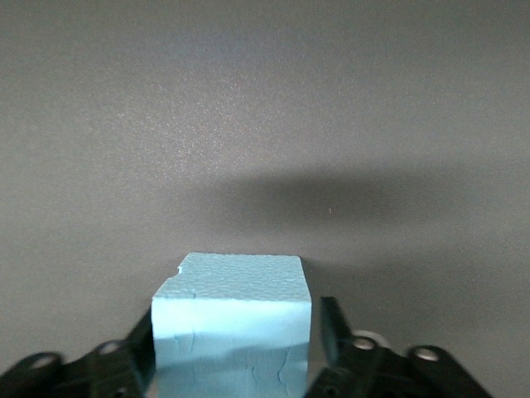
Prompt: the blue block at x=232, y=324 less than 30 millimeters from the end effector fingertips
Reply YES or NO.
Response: NO

